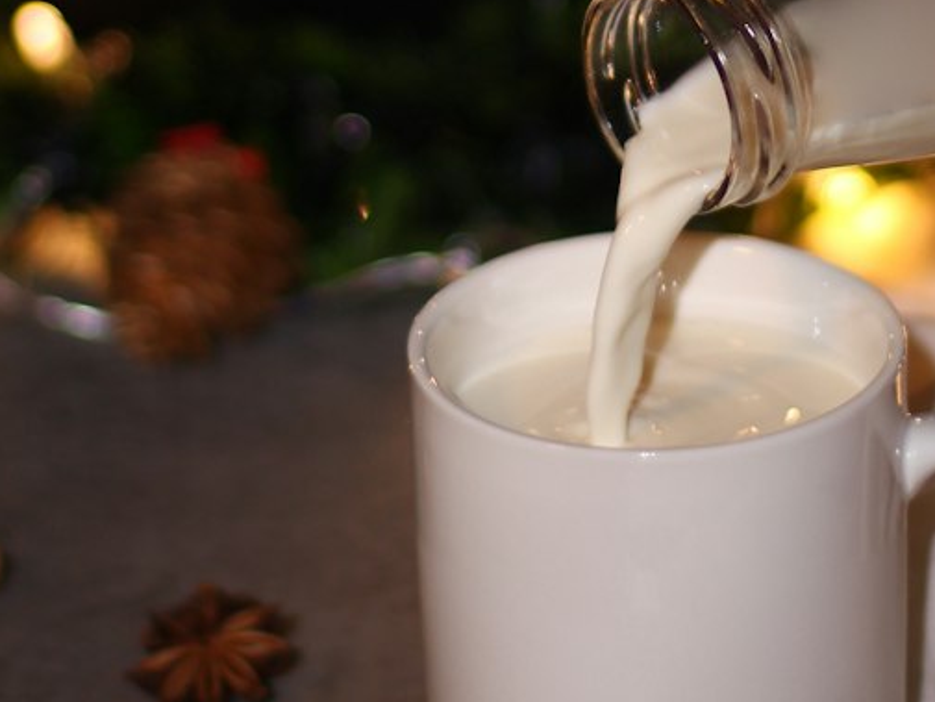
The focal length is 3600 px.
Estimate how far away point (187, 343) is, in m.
0.785
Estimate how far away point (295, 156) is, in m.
0.850
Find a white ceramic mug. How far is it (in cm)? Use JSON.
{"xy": [682, 601], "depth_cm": 54.9}
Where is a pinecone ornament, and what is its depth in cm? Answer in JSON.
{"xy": [197, 249], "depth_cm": 79.3}
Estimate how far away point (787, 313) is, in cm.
62.3
